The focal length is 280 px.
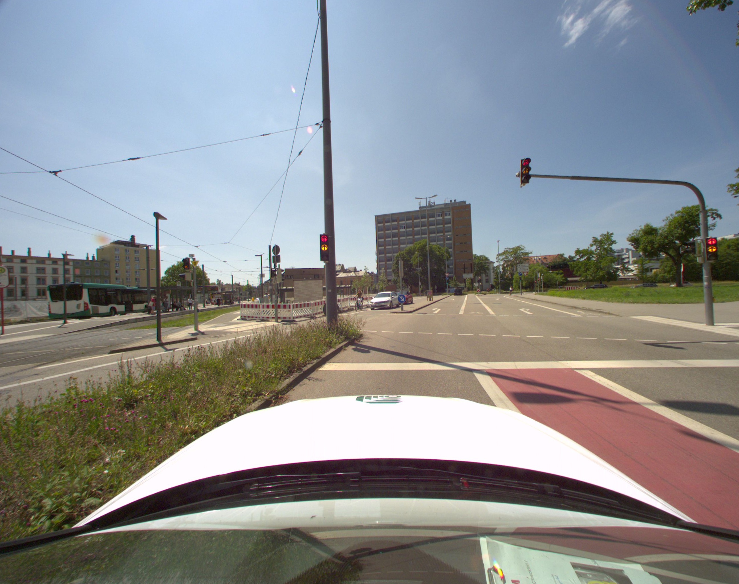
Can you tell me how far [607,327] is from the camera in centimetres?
1034

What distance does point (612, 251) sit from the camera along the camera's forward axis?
72975mm

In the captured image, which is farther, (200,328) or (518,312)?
(518,312)

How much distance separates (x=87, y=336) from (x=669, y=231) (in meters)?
60.1

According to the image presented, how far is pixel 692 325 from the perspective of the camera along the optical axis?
10.2 m

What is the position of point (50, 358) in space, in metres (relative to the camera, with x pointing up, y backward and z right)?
(-1.99, -8.17, -9.59)

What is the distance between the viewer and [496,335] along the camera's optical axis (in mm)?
9154

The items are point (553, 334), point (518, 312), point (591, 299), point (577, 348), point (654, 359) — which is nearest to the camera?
point (654, 359)

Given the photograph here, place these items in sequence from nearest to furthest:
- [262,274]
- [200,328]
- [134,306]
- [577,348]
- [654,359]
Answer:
[654,359]
[577,348]
[200,328]
[262,274]
[134,306]

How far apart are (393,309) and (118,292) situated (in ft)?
91.1

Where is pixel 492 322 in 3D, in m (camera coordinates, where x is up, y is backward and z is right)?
(-1.43, -12.38, 5.27)

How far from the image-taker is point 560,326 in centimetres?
1079

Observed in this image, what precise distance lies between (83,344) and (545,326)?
1829 cm

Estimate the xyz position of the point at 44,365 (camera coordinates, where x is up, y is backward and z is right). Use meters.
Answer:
(-1.94, -7.21, -8.63)

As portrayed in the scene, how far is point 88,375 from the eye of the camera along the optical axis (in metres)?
5.79

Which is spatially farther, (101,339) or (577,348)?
(101,339)

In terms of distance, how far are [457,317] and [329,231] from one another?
30.9 ft

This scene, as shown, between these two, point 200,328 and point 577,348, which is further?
point 200,328

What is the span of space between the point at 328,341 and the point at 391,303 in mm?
15962

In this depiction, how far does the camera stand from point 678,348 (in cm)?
676

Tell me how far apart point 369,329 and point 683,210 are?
49.9 metres

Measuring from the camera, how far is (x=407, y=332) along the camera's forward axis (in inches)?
399

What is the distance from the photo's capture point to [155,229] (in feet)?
33.0
